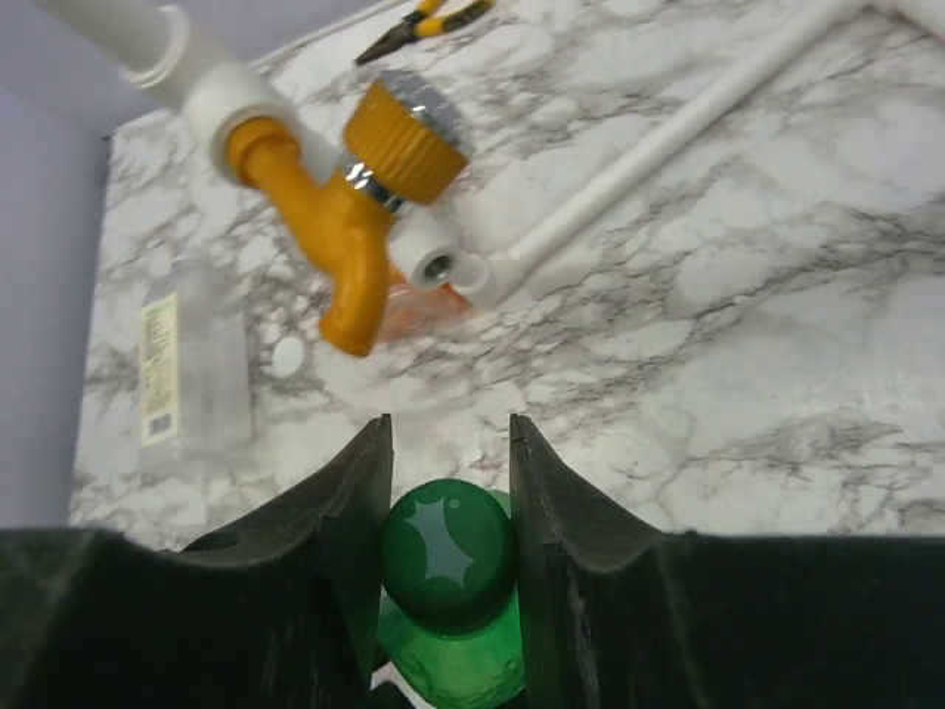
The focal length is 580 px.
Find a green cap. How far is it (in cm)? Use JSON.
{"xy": [448, 539], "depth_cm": 11.8}
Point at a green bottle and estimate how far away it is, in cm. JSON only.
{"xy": [448, 628], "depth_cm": 11.9}
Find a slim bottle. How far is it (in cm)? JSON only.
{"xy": [192, 350], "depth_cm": 53.9}
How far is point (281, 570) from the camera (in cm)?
6.5
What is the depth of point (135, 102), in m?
0.76
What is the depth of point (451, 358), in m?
0.51
